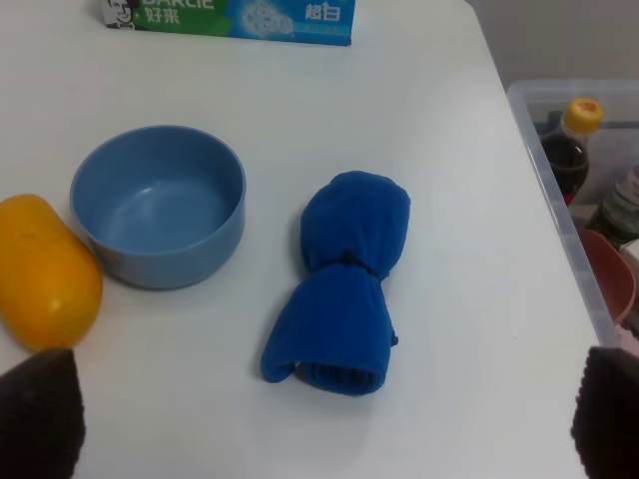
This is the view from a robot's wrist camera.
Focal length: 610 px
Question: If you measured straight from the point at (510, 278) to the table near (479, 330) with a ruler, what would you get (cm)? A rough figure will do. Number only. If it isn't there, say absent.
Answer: 5

